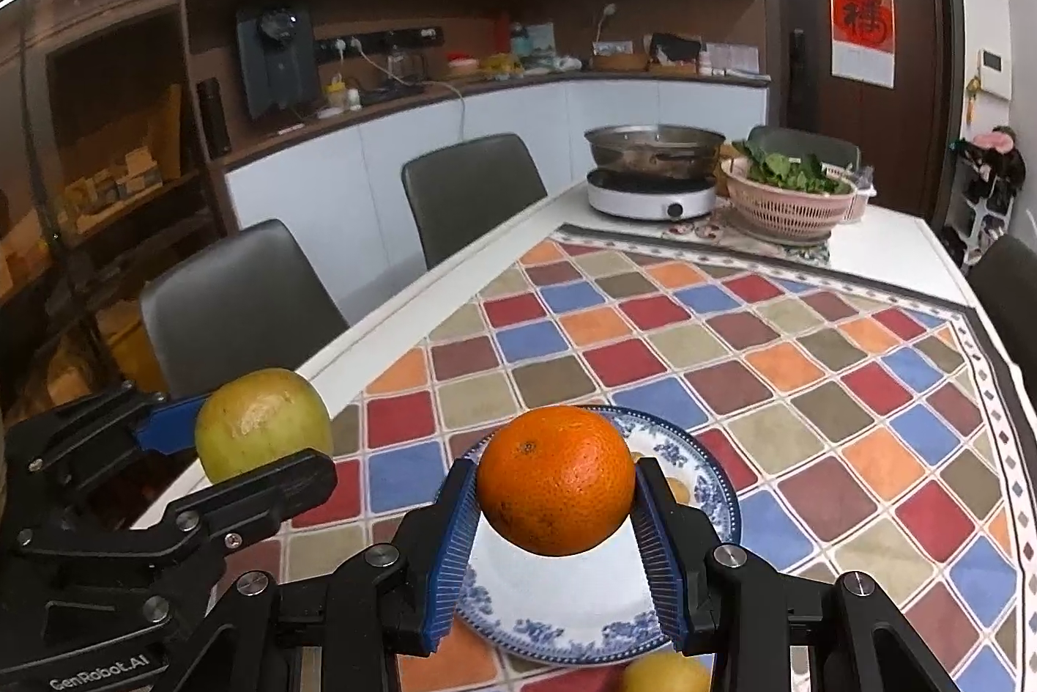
1. Where along the depth axis is the pear located at x=263, y=424, counting from the camera (millimetres)?
111 mm or so.
2. Before I do anything, I need to know how wide the orange located at x=557, y=480 is. [millimetres]
Looks like 38 mm.
3. Compare the depth of the yellow fruit located at x=663, y=691 and the orange located at x=557, y=480. Which is farther?
The yellow fruit is more distant.
